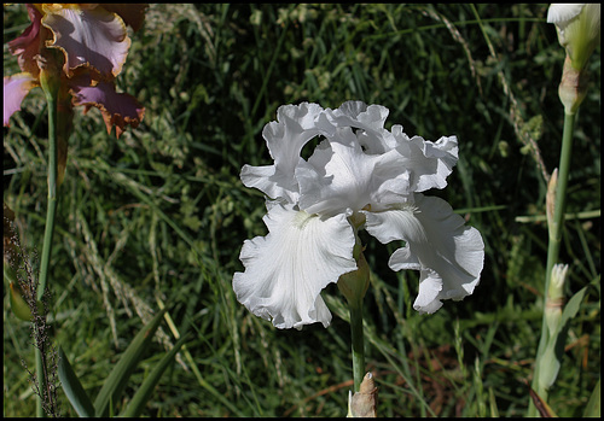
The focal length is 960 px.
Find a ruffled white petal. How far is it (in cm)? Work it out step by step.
Location: (294, 265)
Edge pixels: (256, 315), (337, 215)
Size in the image = √((337 − 256)² + (315 − 215)²) = 129 px
Real size ≈ 6.0 cm
Distance from the camera = focal length × real size / size in the image = 960 × 6.0 / 129 = 44.7 cm
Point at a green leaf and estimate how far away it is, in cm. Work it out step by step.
Location: (126, 367)
Edge pixels: (96, 415), (164, 308)
Size in the image = √((164 − 96)² + (415 − 308)²) = 127 px
Real size ≈ 8.3 cm
Distance from the camera = focal length × real size / size in the image = 960 × 8.3 / 127 = 62.7 cm
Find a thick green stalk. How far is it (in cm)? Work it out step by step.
Location: (555, 244)
Edge pixels: (533, 415), (569, 113)
Size in the image = √((569 − 533)² + (415 − 113)²) = 304 px
Real size ≈ 18.2 cm
Distance from the camera = focal length × real size / size in the image = 960 × 18.2 / 304 = 57.5 cm
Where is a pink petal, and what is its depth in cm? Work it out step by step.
Location: (88, 39)
Edge pixels: (45, 16), (125, 58)
Size in the image = √((125 − 45)² + (58 − 16)²) = 90 px
Real size ≈ 5.1 cm
Distance from the camera = focal length × real size / size in the image = 960 × 5.1 / 90 = 54.4 cm
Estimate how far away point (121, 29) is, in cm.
55.6
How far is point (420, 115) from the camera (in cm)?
79.8
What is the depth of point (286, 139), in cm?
46.6
